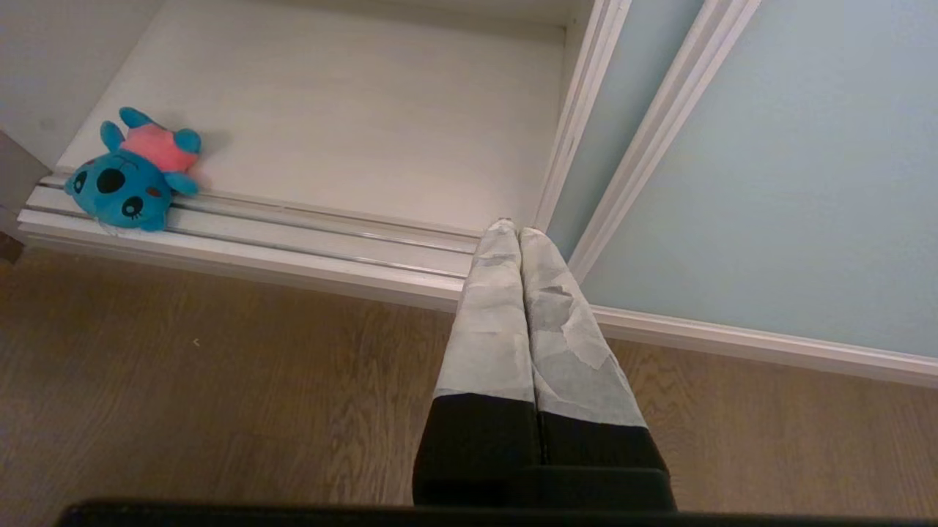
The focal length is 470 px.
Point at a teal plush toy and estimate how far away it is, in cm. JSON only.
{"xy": [122, 185], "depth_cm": 60.2}
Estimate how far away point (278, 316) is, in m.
0.682
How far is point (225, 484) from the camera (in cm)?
59.1
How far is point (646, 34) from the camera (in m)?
0.299
